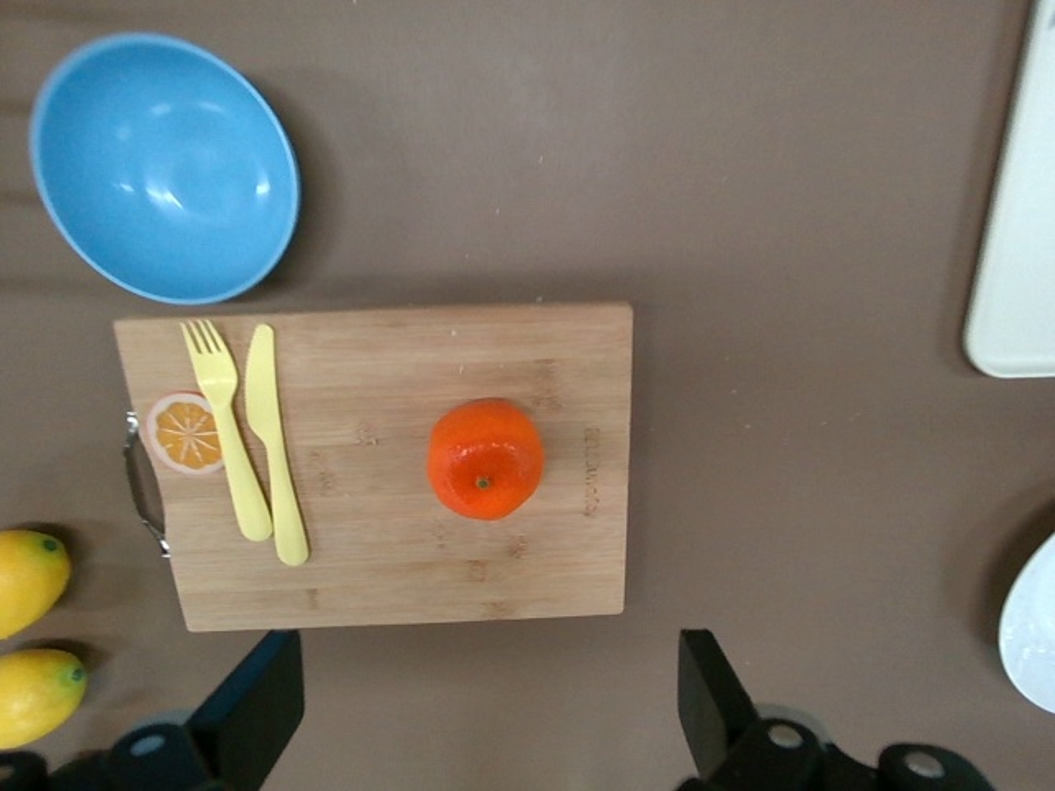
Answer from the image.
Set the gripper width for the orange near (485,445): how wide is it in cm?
7.0
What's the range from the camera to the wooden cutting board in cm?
41.8
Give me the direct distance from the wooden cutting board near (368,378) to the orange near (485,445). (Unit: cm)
9.8
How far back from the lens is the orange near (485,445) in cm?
37.8
